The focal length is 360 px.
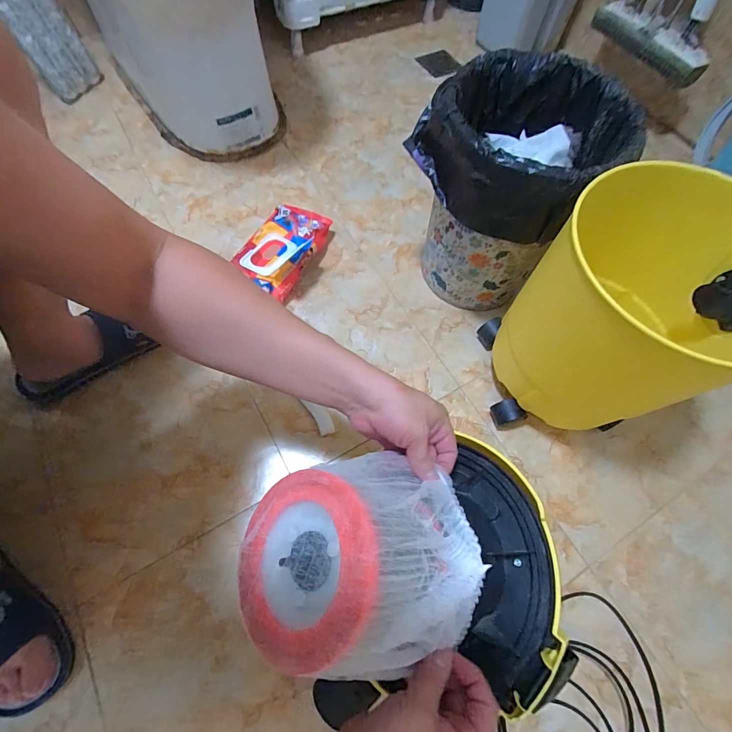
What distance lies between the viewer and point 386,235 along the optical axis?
72.4cm

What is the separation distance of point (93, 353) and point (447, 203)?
1.848 ft

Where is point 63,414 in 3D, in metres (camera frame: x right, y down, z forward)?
(-0.460, 0.073, 0.553)

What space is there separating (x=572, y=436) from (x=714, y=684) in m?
0.318

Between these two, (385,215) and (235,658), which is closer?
(235,658)

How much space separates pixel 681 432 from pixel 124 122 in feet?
3.987

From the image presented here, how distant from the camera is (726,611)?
46.8 centimetres

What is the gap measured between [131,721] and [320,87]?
48.01 inches

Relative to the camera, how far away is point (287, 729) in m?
0.412

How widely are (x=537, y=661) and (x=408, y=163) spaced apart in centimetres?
85.8

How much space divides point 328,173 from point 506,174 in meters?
0.502

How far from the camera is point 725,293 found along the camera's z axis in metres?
0.410

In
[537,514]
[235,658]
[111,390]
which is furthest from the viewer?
[111,390]

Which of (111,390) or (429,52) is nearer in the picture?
(111,390)

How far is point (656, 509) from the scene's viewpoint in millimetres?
521

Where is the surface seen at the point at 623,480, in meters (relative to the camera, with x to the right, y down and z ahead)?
(0.381, 0.169, 0.538)

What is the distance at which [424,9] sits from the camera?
3.402 feet

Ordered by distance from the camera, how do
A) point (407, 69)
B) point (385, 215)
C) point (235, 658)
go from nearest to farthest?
point (235, 658) < point (385, 215) < point (407, 69)

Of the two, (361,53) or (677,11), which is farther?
(361,53)

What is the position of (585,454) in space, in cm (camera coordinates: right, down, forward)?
(33.4, 13.5, 55.5)

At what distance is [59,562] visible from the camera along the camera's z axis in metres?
0.473

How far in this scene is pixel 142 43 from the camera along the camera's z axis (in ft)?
2.278

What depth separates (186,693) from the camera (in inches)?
16.66
